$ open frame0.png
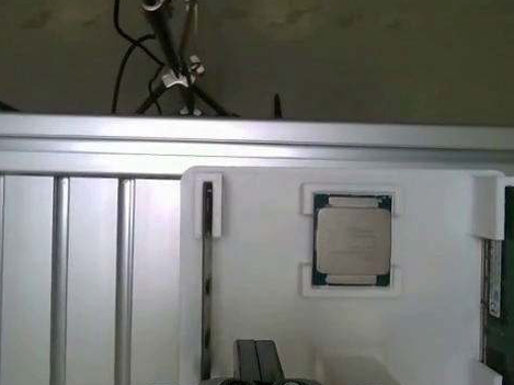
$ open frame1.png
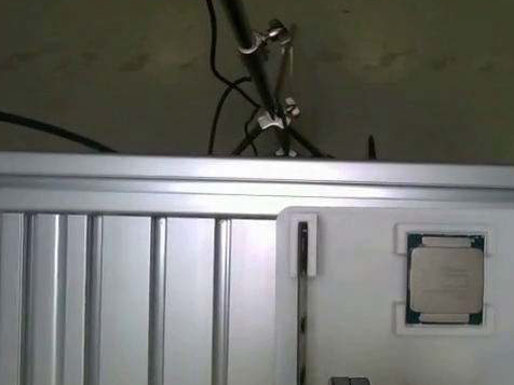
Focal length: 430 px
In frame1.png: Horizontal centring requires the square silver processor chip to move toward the left.
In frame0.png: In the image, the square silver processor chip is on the right.
